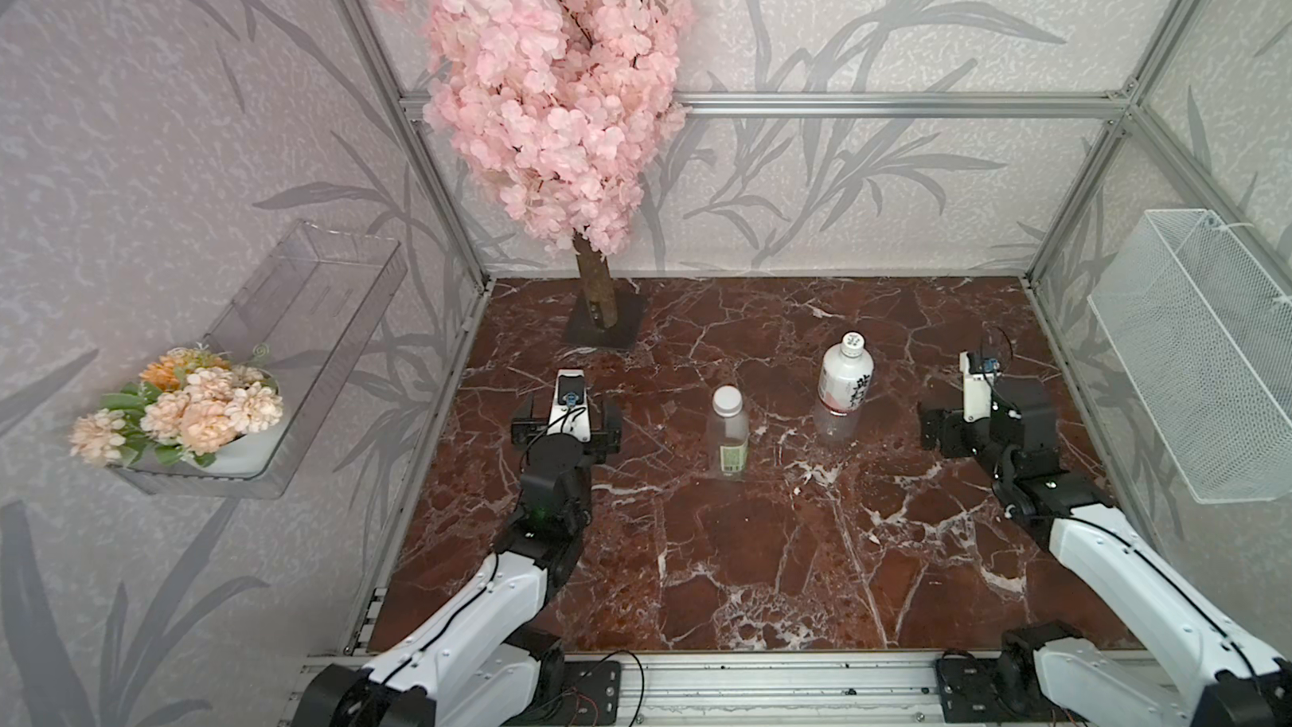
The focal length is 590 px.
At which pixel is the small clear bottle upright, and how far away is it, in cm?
(728, 421), 91.4 cm
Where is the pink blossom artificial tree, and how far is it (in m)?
(579, 123), 0.650 m
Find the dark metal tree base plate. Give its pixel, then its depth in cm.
(582, 330), 113.5 cm
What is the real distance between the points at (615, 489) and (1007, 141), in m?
0.903
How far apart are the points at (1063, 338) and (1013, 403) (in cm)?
67.0
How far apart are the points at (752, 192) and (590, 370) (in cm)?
45.5
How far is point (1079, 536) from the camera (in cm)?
55.1
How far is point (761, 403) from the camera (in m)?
1.035
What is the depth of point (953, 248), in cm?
123.5
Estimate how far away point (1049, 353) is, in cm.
111.4
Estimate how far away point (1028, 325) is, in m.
1.153
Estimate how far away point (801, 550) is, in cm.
87.4
